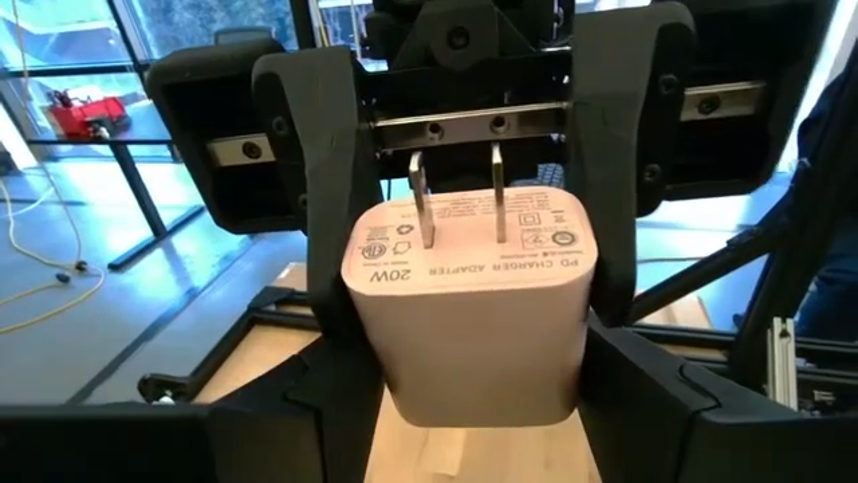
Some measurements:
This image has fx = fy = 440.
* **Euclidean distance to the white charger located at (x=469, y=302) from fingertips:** 1.7 in.
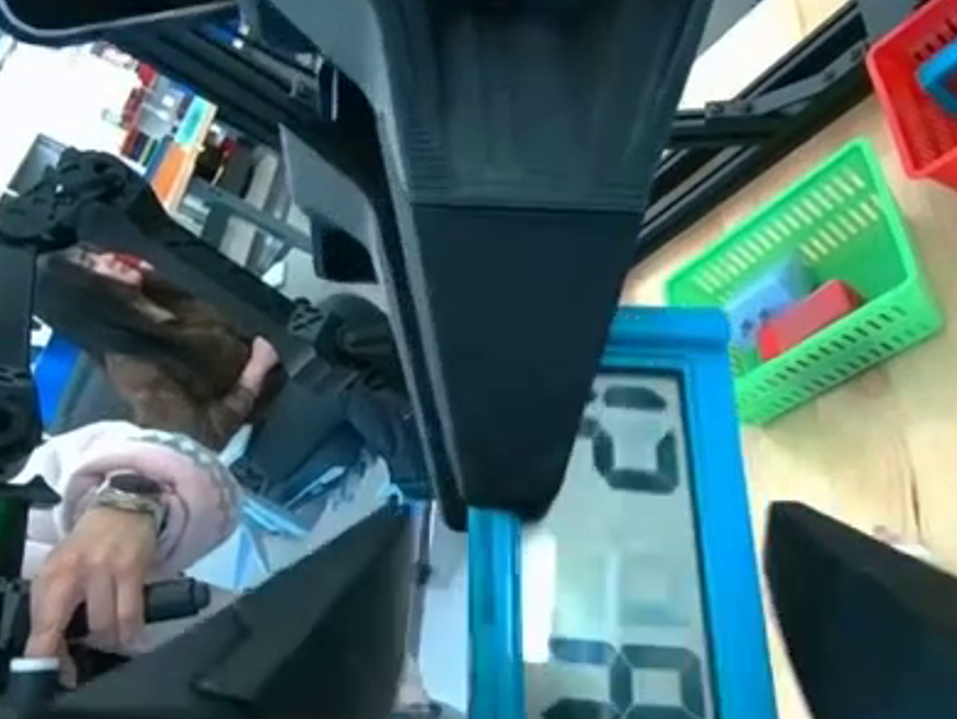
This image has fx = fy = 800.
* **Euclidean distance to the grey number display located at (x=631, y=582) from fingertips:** 0.4 in.
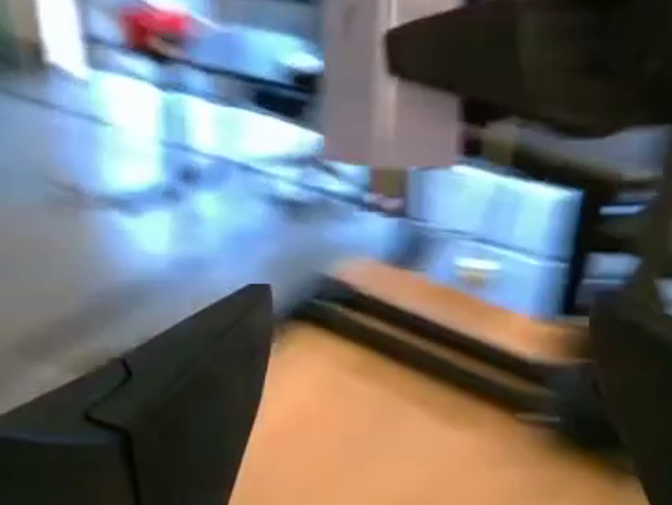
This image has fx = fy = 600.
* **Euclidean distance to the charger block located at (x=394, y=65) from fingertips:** 3.2 in.
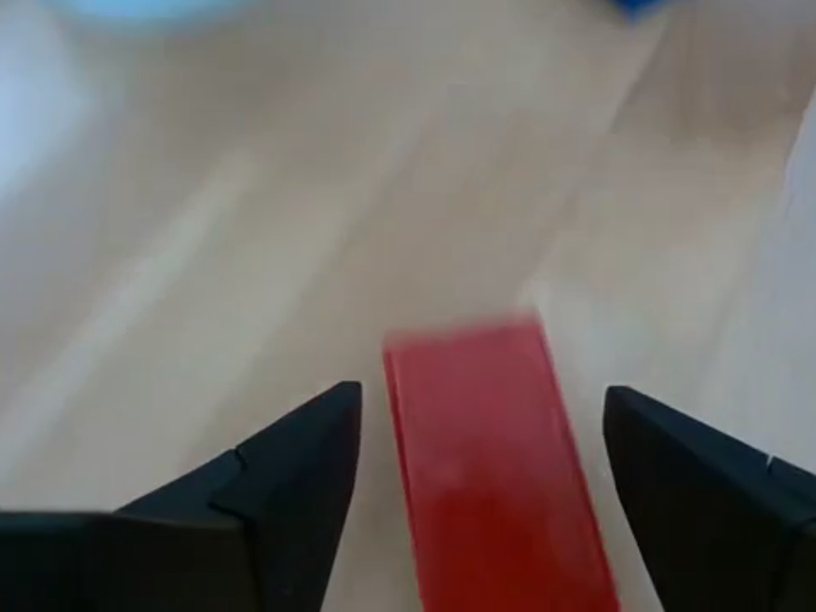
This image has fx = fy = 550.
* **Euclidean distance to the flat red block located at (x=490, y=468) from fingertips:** 0.5 in.
